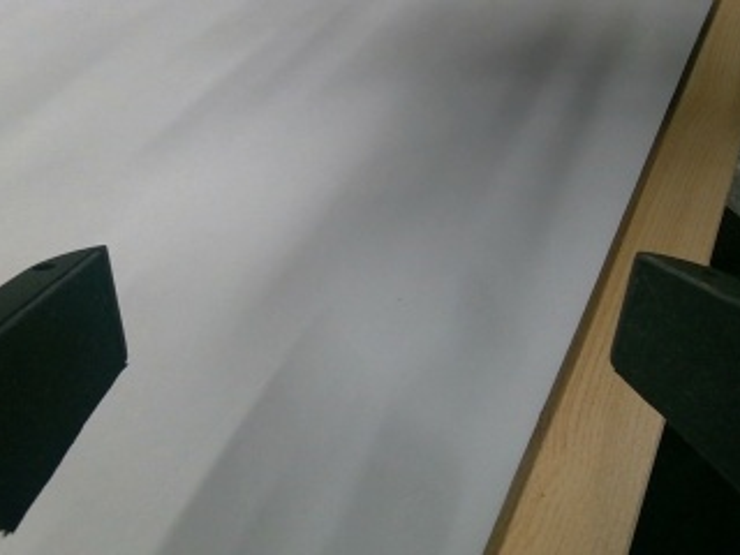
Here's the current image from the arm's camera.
### What's the camera depth reading for the spot at pixel (234, 491)? Answer in a sentence.
The scene depth at the spot at pixel (234, 491) is 4.8in.

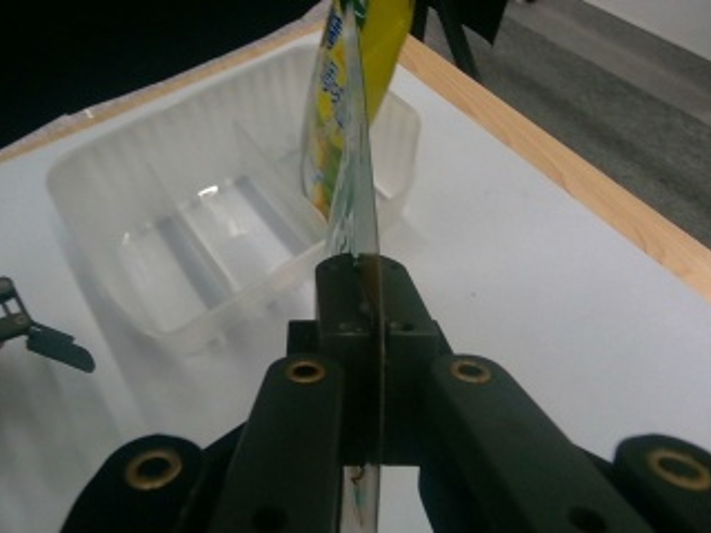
### What's the camera depth reading for the spot at pixel (212, 156)? Answer in a sentence.
The scene depth at the spot at pixel (212, 156) is 15.4in.

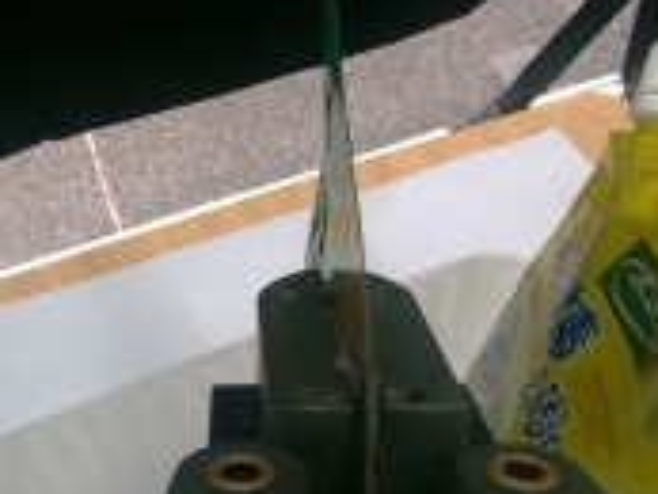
### What's the camera depth reading for the spot at pixel (648, 400)? Answer in a sentence.
The scene depth at the spot at pixel (648, 400) is 8.2in.

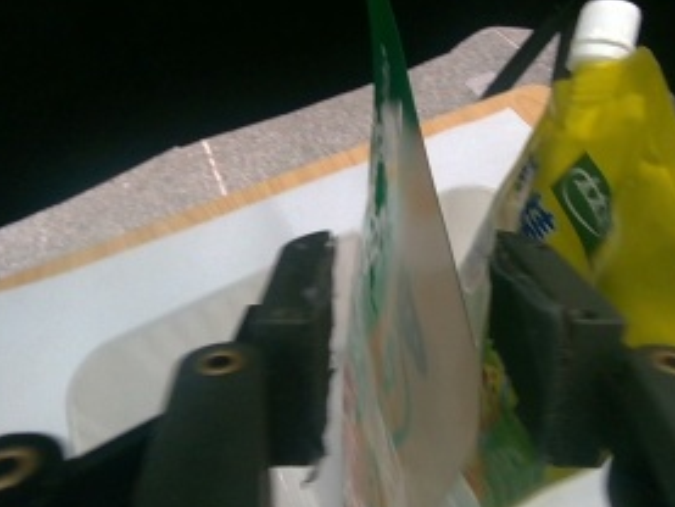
### What's the camera depth reading for the spot at pixel (120, 162)? Answer in a sentence.
The scene depth at the spot at pixel (120, 162) is 48.8in.

